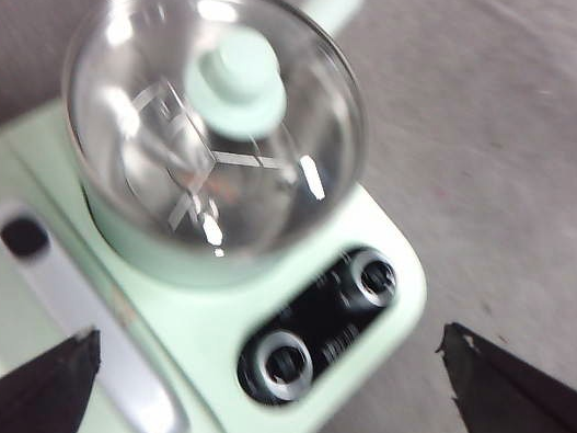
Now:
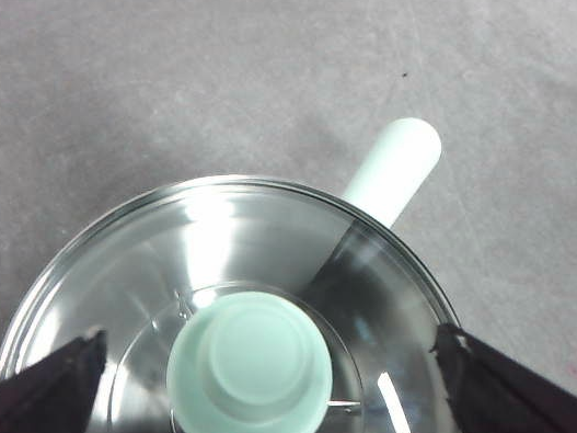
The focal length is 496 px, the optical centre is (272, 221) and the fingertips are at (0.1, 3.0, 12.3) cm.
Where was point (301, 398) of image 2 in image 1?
[267, 98]
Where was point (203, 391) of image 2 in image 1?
[211, 90]
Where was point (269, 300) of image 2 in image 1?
[257, 35]
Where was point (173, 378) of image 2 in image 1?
[192, 82]
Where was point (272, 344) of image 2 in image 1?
[256, 56]
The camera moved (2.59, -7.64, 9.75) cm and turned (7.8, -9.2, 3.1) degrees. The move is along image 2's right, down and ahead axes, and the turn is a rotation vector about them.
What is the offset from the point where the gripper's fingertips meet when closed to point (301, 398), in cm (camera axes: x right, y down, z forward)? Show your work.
Match in image 1: (267, 98)
Lens distortion: small
Corrected for the turn = (267, 98) rotated by (-7.8, 9.2, -3.1) degrees = (342, 165)
Shift in y = 165 - 398 = -233 px
Pixels from centre = 165 - 221 = -56 px
Depth = (focal length * move down - pixels from centre * move ahead) / shift = (496 * (-7.64) - (-56) * 9.75) / (-233) = (-3789.44 - (-546)) / (-233) = -3243.44 / (-233) = 13.9 cm
Right of the camera = (x - centre x) * depth / focal length = (301 - 272) * 13.9 / 496 = 0.8 cm
Down from the camera = (y - centre y) * depth / focal length = (398 - 221) * 13.9 / 496 = 5.0 cm
Offset = (right, down, depth) - fingertips = (0.8, 5.0, 13.9) - (0.1, 3.0, 12.3) = (0.7, 2.0, 1.6) cm
Would closing now pinch that exact spot? no
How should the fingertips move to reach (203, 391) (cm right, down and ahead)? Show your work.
Match in image 1: (211, 90)
Lens distortion: small
Corrected for the turn = (211, 90) rotated by (-7.8, 9.2, -3.1) degrees = (287, 162)
Shift in y = 162 - 391 = -229 px
Pixels from centre = 162 - 221 = -59 px
Depth = (focal length * move down - pixels from centre * move ahead) / shift = (496 * (-7.64) - (-59) * 9.75) / (-229) = (-3789.44 - (-575.25)) / (-229) = -3214.19 / (-229) = 14.0 cm
Right of the camera = (x - centre x) * depth / focal length = (203 - 272) * 14.0 / 496 = -1.9 cm
Down from the camera = (y - centre y) * depth / focal length = (391 - 221) * 14.0 / 496 = 4.8 cm
Offset = (right, down, depth) - fingertips = (-1.9, 4.8, 14.0) - (0.1, 3.0, 12.3) = (-2.0, 1.8, 1.7) cm
Would closing now pinch that exact spot? no
